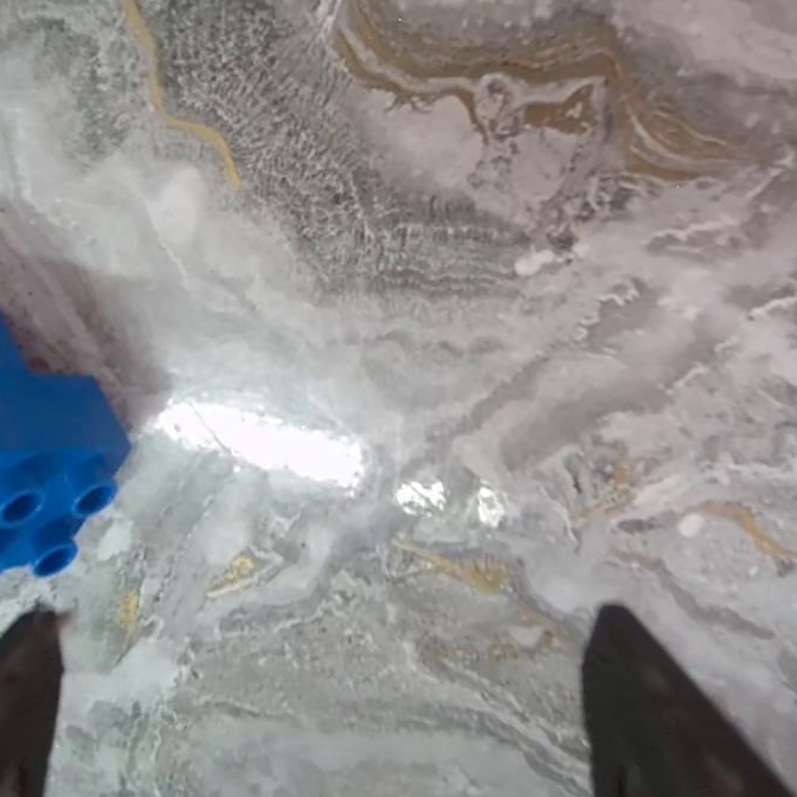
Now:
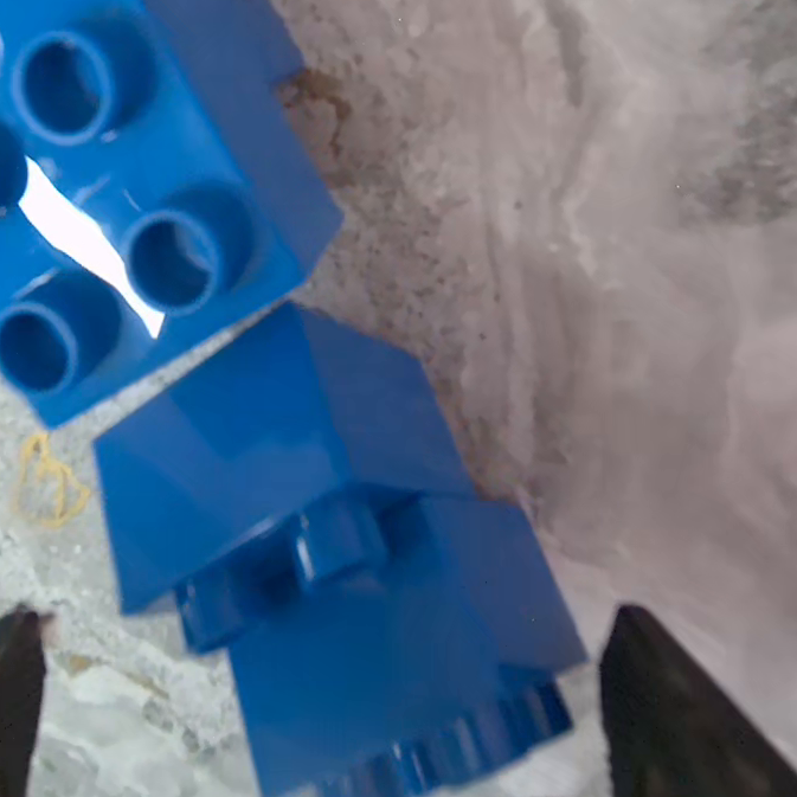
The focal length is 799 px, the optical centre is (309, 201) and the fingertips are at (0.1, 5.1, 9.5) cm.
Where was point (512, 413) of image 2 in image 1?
[71, 327]
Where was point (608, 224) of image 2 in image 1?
[50, 193]
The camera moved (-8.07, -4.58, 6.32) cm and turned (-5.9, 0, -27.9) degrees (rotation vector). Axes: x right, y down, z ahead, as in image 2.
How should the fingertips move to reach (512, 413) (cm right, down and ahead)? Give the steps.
In image 1: (71, 327)
Lens distortion: small
With the camera's turn undone = (71, 327) rotated by (5.9, 0, 27.9) degrees = (60, 122)
Parallax in x = 60 - 512 = -452 px
Pixels from centre = 60 - 309 = -249 px
Depth = (focal length × move right - pixels from centre × move ahead) / parallax = (799 × (-8.07) - (-249) × 6.32) / (-452) = (-6447.93 - (-1573.68)) / (-452) = -4874.25 / (-452) = 10.8 cm
Right of the camera ≈ 2.7 cm
Down from the camera ≈ 2.7 cm
Offset = (right, down, depth) - fingertips = (2.7, 2.7, 10.8) - (0.1, 5.1, 9.5) = (2.6, -2.4, 1.3) cm
Between the fingers? no
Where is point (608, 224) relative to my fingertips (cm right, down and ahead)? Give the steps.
In image 1: (50, 193)
Lens distortion: small
With the camera's turn undone = (50, 193) rotated by (5.9, 0, 27.9) degrees = (100, -9)
Parallax in x = 100 - 608 = -508 px
Pixels from centre = 100 - 309 = -209 px
Depth = (focal length × move right - pixels from centre × move ahead) / parallax = (799 × (-8.07) - (-209) × 6.32) / (-508) = (-6447.93 - (-1320.88)) / (-508) = -5127.05 / (-508) = 10.1 cm
Right of the camera = (x - centre x) × depth / focal length = (608 - 309) × 10.1 / 799 = 3.8 cm
Down from the camera = (y - centre y) × depth / focal length = (224 - 201) × 10.1 / 799 = 0.3 cm
Offset = (right, down, depth) - fingertips = (3.8, 0.3, 10.1) - (0.1, 5.1, 9.5) = (3.7, -4.8, 0.6) cm
Between the fingers? no
